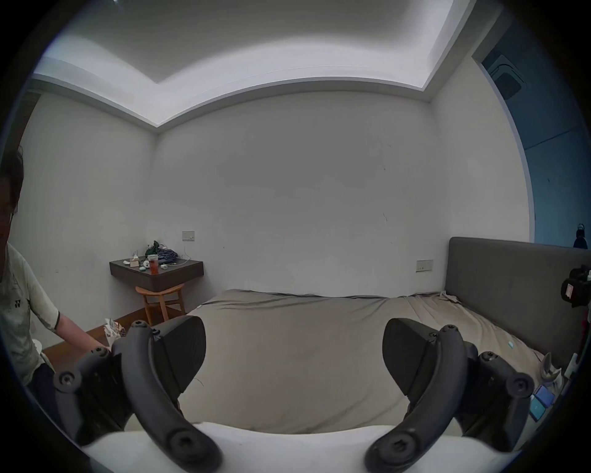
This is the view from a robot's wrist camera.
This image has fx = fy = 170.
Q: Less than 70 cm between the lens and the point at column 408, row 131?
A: No.
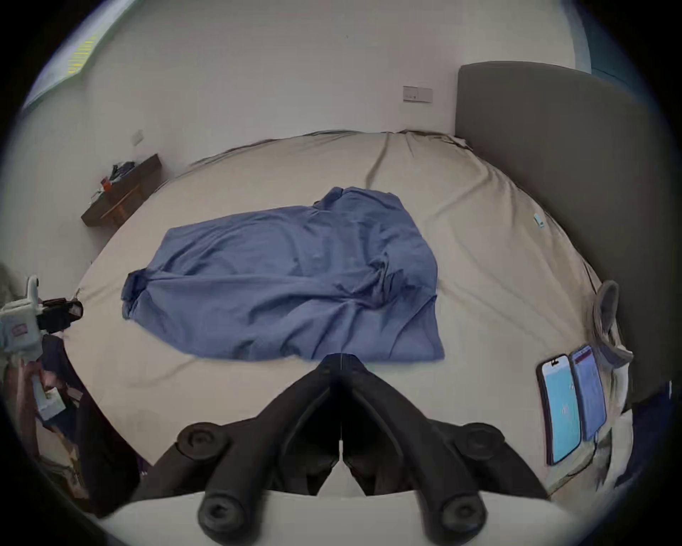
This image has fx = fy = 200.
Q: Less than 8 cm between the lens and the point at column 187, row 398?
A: No.
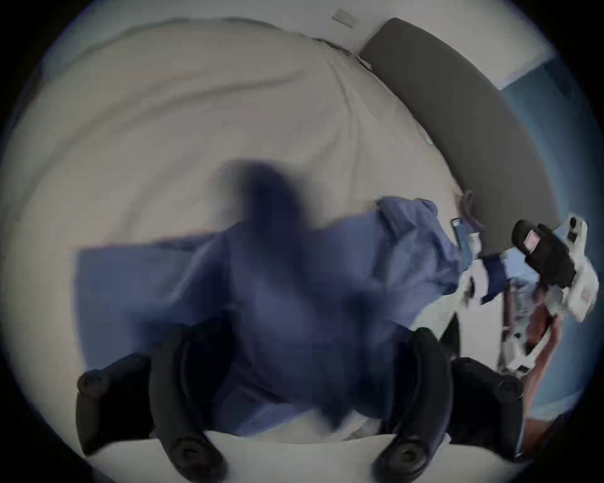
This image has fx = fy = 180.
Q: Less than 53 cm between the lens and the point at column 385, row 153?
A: Yes.
